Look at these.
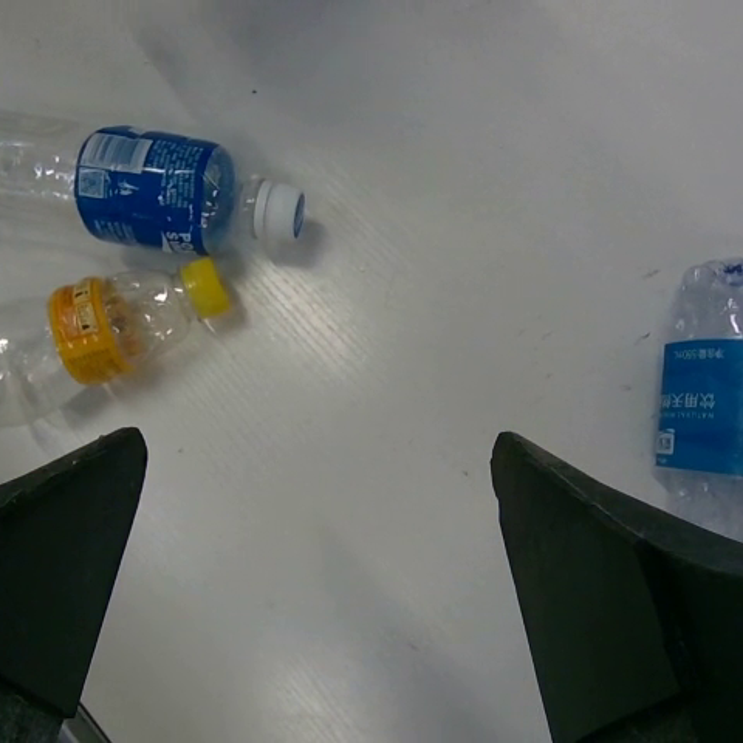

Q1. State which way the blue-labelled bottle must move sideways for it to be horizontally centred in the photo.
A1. left

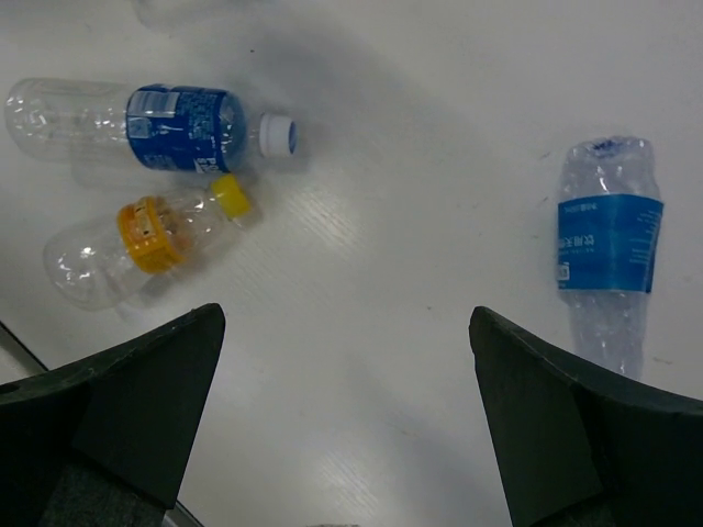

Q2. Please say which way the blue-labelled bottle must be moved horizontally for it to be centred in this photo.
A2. right

